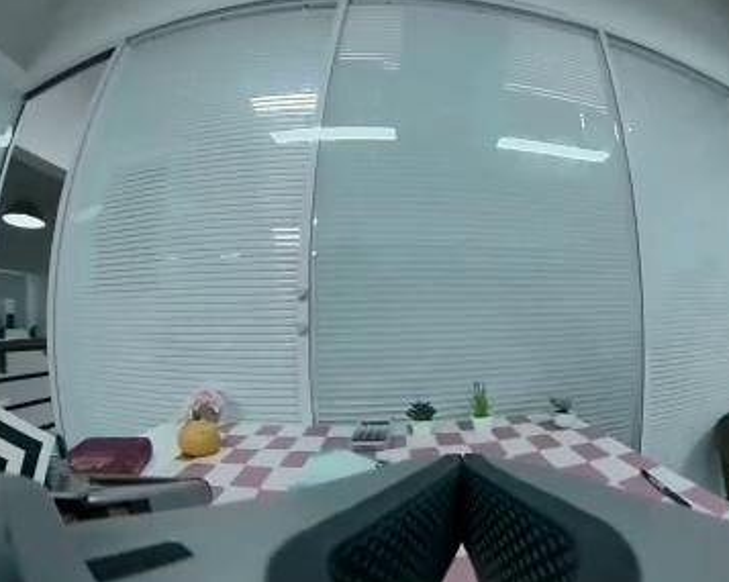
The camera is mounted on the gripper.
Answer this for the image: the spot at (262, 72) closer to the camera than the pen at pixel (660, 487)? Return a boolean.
False
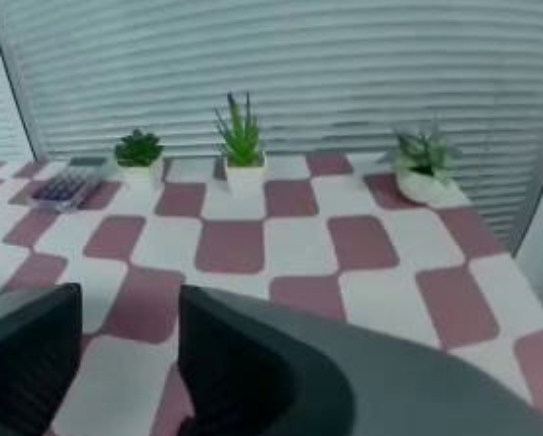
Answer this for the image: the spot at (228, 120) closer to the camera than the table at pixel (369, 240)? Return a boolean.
False
